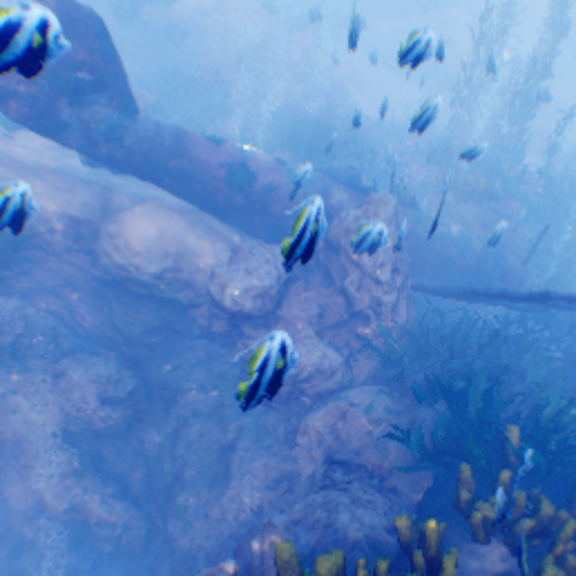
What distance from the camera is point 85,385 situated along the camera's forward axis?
12.3 meters

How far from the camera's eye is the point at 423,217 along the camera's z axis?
14430mm

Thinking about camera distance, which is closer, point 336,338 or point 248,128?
point 336,338

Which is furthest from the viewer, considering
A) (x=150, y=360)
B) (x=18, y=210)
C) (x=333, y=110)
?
(x=333, y=110)

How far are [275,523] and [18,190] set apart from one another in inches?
152

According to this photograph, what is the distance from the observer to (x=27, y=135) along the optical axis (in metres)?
16.2

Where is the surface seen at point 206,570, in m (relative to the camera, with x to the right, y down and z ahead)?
(-0.74, 2.65, 6.53)

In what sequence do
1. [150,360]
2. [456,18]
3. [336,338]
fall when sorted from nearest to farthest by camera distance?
[336,338] → [150,360] → [456,18]

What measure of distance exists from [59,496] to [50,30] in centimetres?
917

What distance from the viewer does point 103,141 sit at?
38.2 ft

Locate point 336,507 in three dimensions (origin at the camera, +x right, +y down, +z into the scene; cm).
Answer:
(52, 231, 722)

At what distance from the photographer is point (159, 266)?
38.4 ft

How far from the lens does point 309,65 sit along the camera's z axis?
3096 cm

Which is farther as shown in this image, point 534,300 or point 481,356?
point 481,356

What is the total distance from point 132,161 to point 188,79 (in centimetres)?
1337

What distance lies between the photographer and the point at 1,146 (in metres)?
13.4

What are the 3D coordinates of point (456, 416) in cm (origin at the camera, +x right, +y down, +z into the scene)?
(226, 172, 913)

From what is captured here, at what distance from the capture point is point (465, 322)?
12512mm

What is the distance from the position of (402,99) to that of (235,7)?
15040 millimetres

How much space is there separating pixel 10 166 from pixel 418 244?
286 inches

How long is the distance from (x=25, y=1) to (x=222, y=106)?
19300 millimetres

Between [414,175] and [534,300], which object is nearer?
[534,300]
